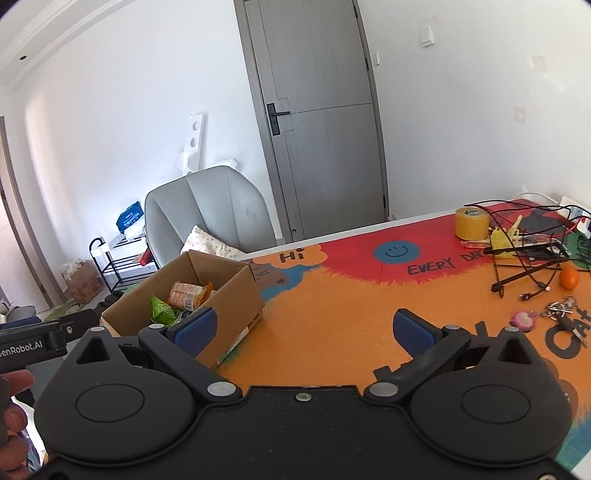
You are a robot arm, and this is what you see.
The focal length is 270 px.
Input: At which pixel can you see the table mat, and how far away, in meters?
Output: (332, 314), 0.39m
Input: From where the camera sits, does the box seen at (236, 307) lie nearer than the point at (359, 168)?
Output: Yep.
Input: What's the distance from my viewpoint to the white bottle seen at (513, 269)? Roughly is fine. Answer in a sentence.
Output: I'd need a view that shows the white bottle, and this one doesn't.
